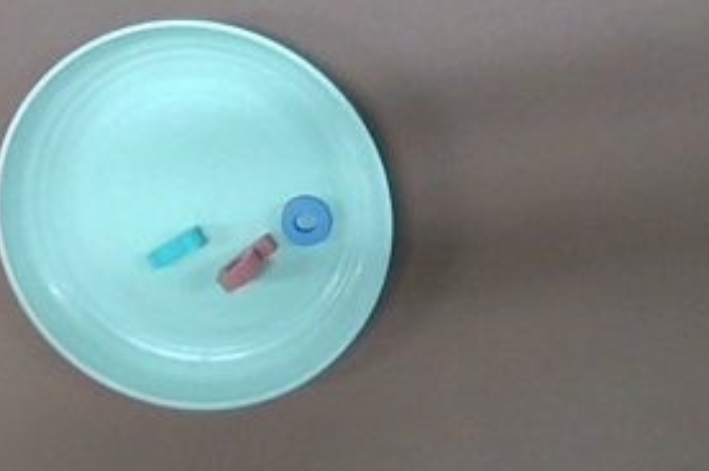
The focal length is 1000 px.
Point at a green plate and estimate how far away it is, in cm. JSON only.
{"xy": [172, 126], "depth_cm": 49.5}
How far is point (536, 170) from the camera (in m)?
0.482
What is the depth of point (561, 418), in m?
0.511
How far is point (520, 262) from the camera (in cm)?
49.4
